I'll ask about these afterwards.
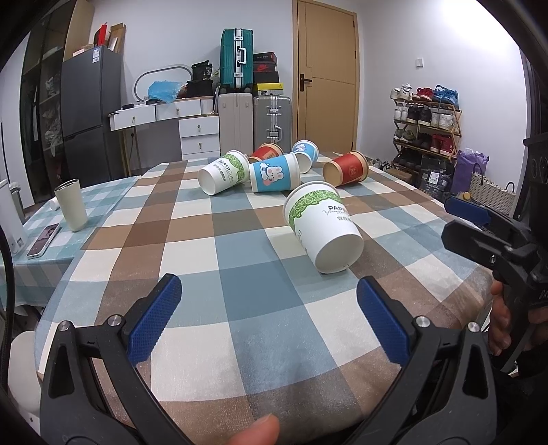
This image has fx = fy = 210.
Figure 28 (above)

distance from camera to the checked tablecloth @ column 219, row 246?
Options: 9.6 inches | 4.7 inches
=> 9.6 inches
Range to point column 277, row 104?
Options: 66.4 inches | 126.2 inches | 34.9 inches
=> 66.4 inches
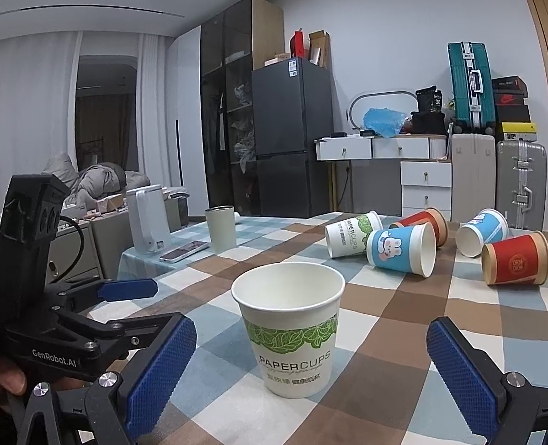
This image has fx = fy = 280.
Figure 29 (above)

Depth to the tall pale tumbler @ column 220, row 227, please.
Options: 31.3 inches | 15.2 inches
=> 31.3 inches
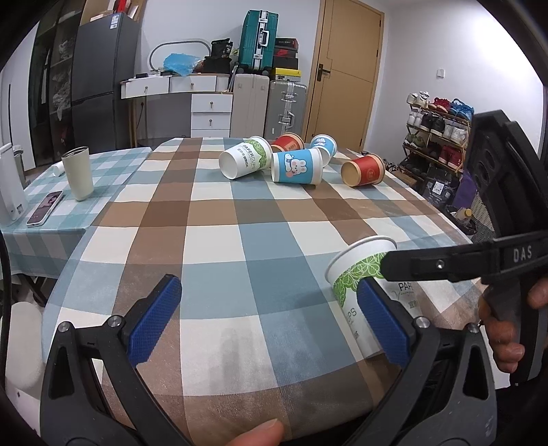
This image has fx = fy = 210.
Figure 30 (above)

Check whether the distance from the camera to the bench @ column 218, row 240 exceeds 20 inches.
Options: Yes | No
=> No
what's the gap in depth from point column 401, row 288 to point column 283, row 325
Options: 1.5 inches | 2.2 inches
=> 1.5 inches
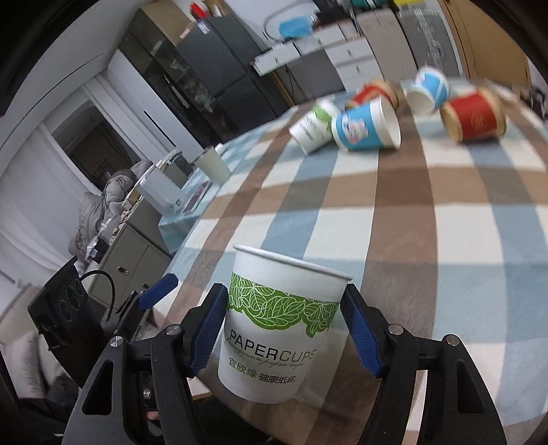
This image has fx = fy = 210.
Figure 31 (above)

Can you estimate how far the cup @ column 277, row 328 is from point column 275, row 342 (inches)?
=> 0.3 inches
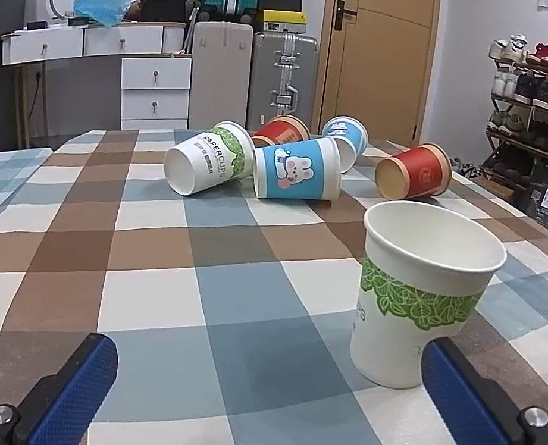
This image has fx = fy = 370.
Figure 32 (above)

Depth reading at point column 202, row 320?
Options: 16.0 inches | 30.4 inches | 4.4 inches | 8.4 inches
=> 8.4 inches
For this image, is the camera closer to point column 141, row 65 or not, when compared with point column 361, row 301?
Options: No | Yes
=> No
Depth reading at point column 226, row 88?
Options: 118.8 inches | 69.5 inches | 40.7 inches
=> 69.5 inches
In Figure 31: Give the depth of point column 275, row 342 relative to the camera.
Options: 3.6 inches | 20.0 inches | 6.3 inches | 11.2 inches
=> 3.6 inches
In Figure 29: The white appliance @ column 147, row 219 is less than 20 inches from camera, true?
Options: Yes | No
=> No
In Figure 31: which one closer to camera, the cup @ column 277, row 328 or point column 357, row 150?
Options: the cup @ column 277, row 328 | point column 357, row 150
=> the cup @ column 277, row 328
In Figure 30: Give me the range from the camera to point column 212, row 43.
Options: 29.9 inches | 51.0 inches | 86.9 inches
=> 51.0 inches
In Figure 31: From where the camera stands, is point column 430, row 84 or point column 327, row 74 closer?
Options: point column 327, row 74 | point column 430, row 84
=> point column 430, row 84
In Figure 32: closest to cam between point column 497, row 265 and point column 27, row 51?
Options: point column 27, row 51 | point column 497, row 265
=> point column 497, row 265
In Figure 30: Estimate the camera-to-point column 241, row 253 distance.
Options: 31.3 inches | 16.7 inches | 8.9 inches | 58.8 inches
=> 8.9 inches
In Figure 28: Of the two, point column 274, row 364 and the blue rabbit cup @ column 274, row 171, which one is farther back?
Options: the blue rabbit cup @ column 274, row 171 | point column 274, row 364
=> the blue rabbit cup @ column 274, row 171
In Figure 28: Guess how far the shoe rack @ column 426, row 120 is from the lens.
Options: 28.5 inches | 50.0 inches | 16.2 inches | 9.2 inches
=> 50.0 inches
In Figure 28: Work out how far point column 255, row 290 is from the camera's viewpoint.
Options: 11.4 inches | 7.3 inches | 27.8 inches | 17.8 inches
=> 7.3 inches
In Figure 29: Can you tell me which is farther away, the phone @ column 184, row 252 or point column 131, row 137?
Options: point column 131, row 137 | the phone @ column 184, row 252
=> point column 131, row 137
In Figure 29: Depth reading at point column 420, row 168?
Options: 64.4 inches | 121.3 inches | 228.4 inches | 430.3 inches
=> 64.4 inches
